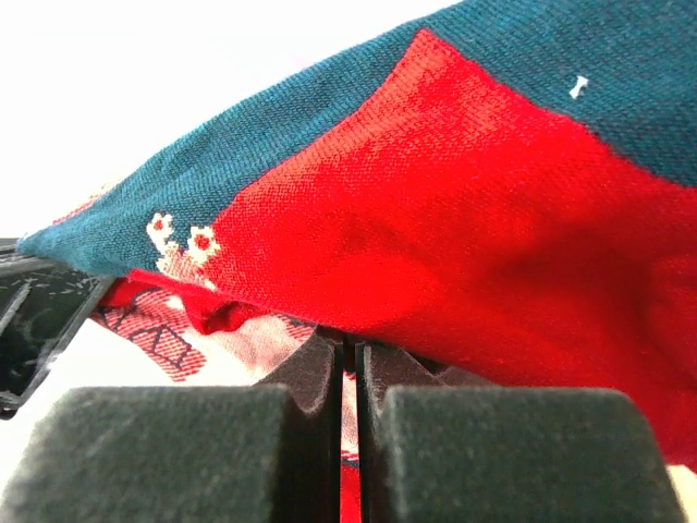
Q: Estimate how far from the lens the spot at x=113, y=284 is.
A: 7.0 inches
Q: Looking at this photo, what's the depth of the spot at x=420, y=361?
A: 4.3 inches
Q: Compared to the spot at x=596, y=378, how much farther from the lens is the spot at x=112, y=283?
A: 2.2 inches
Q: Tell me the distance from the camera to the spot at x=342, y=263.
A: 4.2 inches
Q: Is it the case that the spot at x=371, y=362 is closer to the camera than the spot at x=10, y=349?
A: Yes
